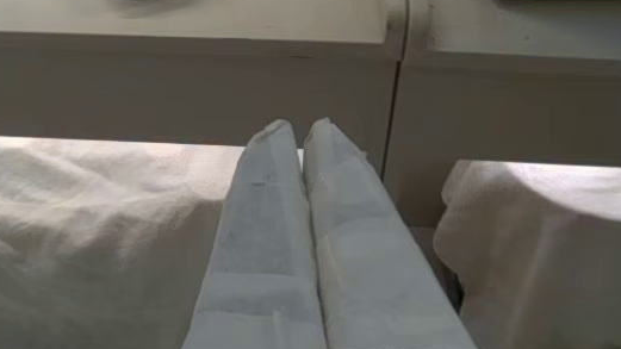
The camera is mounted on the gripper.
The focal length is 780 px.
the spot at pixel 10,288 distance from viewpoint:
86.6 cm
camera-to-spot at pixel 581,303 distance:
87.4 cm
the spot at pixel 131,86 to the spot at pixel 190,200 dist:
26.9 cm
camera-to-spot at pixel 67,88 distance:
59.0 cm
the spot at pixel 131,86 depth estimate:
58.9 cm
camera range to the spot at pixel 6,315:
87.6 cm
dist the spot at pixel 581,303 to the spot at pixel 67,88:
59.9 cm
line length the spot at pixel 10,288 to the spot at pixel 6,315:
3.5 cm
